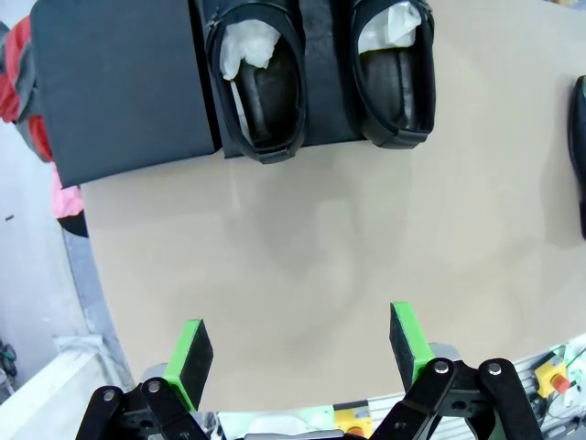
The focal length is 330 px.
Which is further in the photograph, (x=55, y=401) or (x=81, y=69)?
(x=55, y=401)

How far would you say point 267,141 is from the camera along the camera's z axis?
29.2 cm

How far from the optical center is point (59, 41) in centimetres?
28.1

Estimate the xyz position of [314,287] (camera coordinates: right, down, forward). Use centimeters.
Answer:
(2.5, 8.0, 42.6)

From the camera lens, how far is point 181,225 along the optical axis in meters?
0.415

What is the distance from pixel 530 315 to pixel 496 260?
134mm

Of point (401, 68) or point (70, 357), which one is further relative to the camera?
point (70, 357)

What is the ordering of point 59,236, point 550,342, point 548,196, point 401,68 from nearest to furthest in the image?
1. point 401,68
2. point 548,196
3. point 550,342
4. point 59,236

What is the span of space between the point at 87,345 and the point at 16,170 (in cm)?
104.1

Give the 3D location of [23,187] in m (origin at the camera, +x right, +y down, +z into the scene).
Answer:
(-1.466, -0.207, 1.353)

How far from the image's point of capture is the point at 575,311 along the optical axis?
42.7cm

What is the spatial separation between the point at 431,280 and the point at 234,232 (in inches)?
10.63

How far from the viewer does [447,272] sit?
1.373 ft

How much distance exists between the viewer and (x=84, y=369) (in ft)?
4.354

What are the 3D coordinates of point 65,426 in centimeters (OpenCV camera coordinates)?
(-104.4, 91.2, 104.2)

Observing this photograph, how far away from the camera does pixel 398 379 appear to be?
450 mm

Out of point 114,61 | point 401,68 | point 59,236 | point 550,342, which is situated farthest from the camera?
point 59,236

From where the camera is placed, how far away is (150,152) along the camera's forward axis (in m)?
0.335

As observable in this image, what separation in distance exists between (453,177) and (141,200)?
413mm

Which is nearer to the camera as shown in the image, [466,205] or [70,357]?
[466,205]

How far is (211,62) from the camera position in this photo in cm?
23.6

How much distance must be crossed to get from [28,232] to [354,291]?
5.928 feet

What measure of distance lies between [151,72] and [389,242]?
34.6cm
